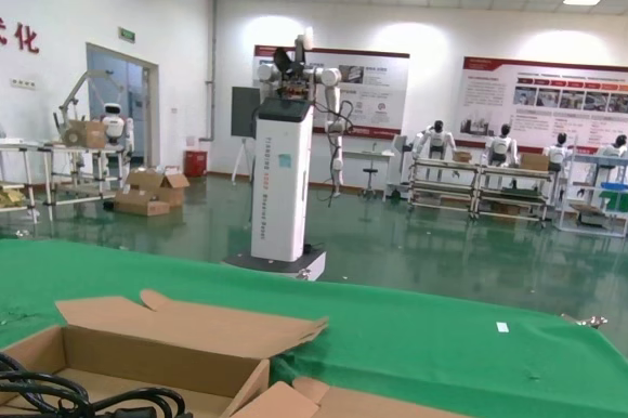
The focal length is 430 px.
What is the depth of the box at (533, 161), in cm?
579.0
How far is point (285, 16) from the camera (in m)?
6.389
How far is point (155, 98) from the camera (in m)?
6.123
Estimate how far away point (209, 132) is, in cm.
707.8
